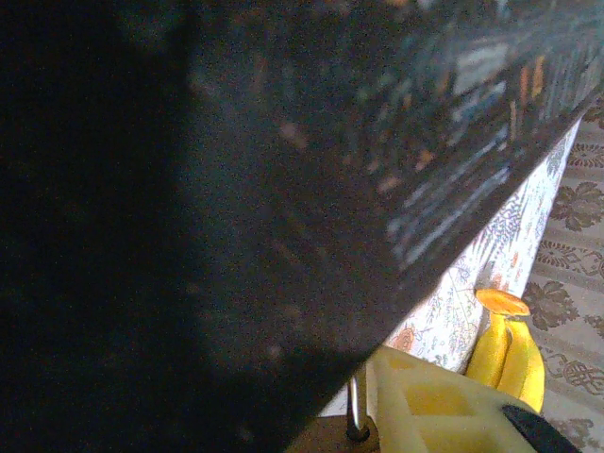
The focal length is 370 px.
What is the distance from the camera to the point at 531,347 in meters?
0.329

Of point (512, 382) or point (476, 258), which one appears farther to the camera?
point (512, 382)

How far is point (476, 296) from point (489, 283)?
0.040 metres

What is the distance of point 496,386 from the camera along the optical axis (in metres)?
0.339

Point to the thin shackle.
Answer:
(357, 404)

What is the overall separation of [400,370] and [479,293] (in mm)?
279

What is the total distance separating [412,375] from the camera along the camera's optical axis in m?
0.072

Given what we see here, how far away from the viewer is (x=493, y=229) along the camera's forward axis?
0.318 m

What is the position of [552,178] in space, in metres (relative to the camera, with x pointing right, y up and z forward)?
(0.291, 0.057, 0.428)

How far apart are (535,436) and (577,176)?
0.572 m

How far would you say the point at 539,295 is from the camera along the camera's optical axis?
0.504m

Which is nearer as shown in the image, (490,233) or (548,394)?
(490,233)

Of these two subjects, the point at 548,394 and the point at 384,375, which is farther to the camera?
the point at 548,394

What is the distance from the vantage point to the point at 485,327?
0.369 meters

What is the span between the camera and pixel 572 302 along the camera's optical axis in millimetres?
478

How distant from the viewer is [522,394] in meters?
0.318

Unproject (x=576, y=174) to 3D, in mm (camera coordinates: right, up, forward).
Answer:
(375, 73, 503)

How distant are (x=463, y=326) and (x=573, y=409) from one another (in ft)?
0.898
